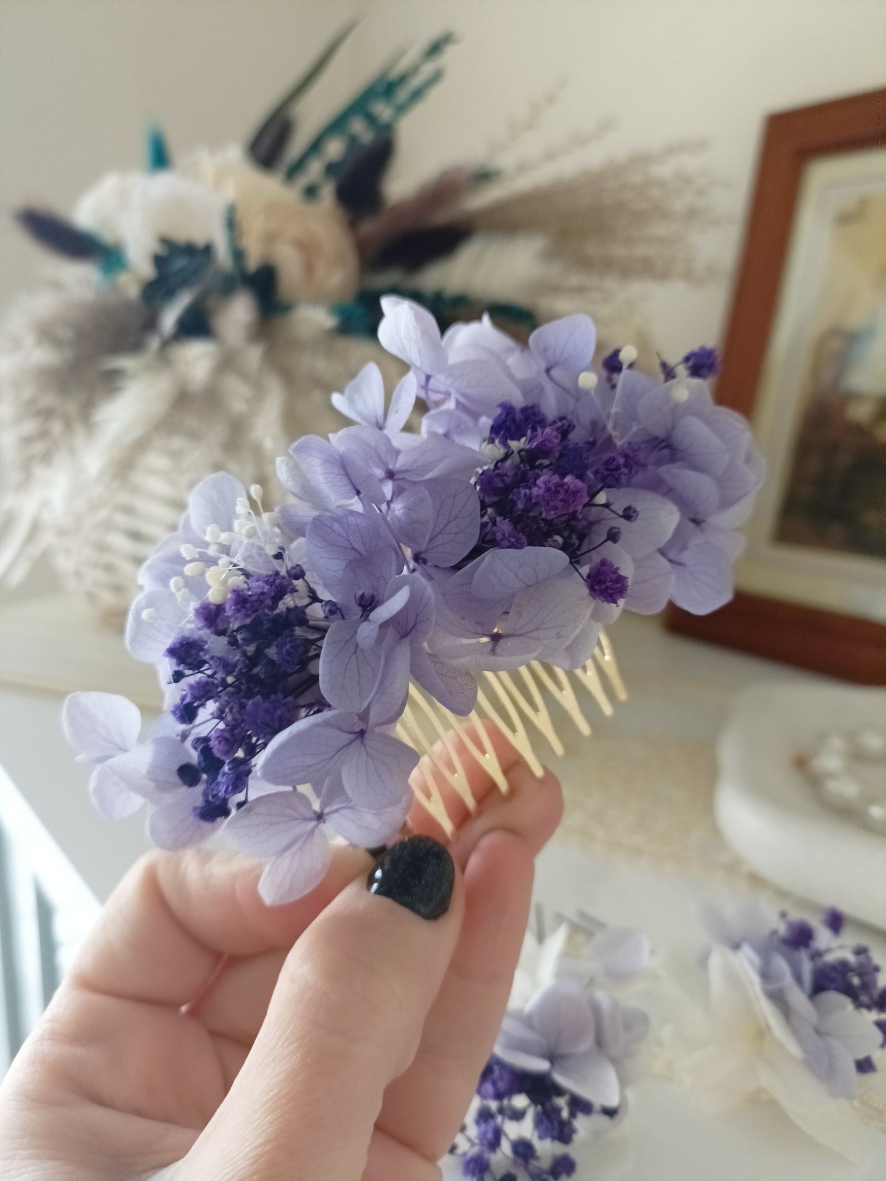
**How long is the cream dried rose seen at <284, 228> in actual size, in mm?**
About 64 millimeters

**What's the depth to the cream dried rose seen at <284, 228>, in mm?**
About 258 millimeters

